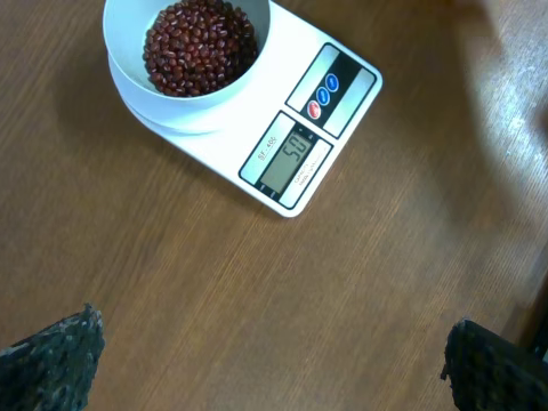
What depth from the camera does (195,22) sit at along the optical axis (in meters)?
0.297

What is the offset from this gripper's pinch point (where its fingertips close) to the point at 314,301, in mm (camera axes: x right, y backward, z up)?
(34, -224, -49)

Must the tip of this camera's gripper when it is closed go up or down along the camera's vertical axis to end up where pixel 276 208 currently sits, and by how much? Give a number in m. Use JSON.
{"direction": "up", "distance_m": 0.031}

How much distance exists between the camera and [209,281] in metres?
0.324

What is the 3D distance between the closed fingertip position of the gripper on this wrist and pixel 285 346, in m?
0.237

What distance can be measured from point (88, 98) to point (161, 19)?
0.106m

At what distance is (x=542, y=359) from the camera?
0.293 meters

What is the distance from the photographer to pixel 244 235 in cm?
32.7

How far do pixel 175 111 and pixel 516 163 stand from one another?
0.300 metres

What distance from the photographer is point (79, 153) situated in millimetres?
341

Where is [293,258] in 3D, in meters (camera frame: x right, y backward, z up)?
(0.018, -0.323, -0.046)

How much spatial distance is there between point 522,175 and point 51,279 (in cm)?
42.9

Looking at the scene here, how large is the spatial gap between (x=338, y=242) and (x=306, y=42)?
17.6 cm

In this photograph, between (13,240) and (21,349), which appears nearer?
(21,349)

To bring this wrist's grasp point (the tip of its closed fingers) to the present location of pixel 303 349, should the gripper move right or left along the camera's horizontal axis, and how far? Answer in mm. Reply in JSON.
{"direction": "right", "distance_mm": 24}

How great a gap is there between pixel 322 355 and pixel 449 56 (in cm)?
29.3

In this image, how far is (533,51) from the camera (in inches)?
13.26

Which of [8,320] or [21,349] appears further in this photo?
[8,320]

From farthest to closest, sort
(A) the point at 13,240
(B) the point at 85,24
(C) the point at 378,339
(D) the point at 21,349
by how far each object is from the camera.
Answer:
(B) the point at 85,24 → (A) the point at 13,240 → (C) the point at 378,339 → (D) the point at 21,349

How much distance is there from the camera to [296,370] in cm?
31.3

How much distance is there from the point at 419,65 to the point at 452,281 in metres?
0.197

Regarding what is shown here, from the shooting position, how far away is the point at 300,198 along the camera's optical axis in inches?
12.34

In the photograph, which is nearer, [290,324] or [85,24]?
[290,324]

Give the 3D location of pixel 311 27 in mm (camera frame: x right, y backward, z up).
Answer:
(33, -323, 155)

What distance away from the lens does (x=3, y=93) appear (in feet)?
1.151

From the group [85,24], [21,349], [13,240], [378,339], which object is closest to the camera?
[21,349]

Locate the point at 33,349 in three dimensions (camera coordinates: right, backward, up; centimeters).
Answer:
(-4.7, -7.2, -2.8)
